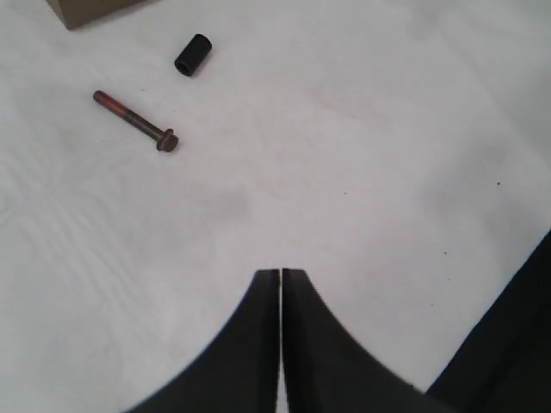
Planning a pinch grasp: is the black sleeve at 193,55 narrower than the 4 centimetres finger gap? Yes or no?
Yes

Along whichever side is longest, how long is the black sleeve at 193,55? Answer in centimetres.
Approx. 3.8 centimetres

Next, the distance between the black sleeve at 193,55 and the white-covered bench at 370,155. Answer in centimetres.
Approx. 18.7 centimetres

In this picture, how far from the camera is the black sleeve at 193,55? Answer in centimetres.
Approx. 37.0 centimetres

